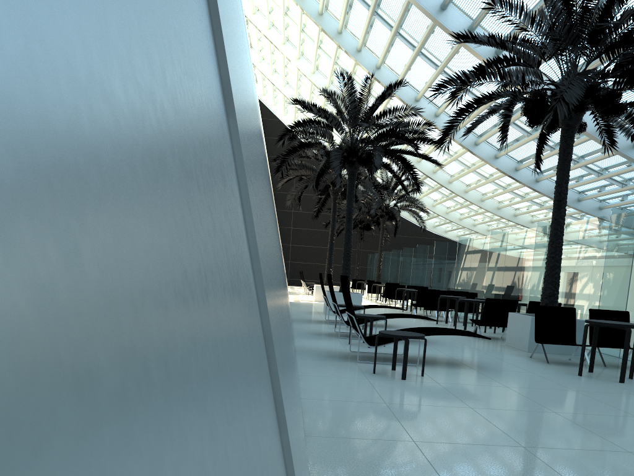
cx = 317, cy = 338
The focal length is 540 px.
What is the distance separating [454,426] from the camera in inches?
174

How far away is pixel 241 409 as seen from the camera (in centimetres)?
62

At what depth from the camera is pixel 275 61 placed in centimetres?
3042

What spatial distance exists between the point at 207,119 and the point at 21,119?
2.08ft

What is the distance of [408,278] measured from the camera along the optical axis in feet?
87.1

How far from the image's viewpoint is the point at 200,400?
0.39 metres

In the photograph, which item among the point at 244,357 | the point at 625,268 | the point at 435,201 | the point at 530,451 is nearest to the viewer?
the point at 244,357

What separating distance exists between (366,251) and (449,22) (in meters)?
25.5

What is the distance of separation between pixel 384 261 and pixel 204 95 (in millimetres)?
31852

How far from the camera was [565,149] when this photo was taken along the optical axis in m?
9.83

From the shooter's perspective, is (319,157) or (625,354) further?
(319,157)

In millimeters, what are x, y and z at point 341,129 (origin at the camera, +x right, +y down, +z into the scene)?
(650, -5560, 14353)

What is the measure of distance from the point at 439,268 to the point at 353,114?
815cm

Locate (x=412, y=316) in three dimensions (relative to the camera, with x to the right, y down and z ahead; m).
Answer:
(1.80, -0.42, 10.22)

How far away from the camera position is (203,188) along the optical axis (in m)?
0.59

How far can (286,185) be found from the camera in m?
39.1

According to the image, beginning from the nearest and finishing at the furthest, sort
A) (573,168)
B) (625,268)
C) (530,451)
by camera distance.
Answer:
(530,451) < (625,268) < (573,168)

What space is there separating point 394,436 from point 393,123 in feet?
38.9

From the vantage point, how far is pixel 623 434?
4.53 m

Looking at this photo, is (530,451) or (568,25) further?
(568,25)

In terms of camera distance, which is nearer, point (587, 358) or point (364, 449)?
point (364, 449)

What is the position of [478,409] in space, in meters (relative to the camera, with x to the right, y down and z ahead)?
(1.52, 0.67, 5.06)

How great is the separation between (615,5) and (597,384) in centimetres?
700
